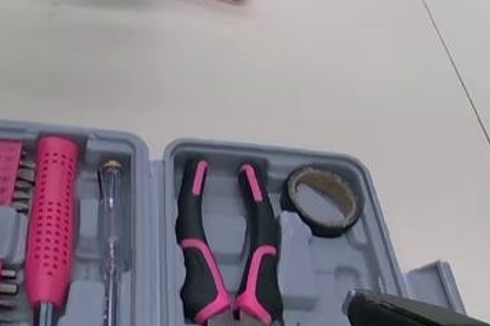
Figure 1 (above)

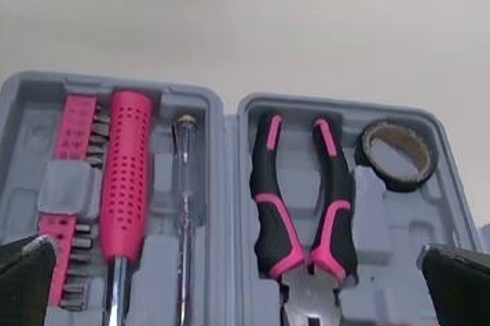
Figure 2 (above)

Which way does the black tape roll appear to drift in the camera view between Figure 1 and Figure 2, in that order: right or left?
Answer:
right
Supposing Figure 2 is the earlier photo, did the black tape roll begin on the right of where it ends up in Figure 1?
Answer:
yes
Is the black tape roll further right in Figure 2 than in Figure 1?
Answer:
yes
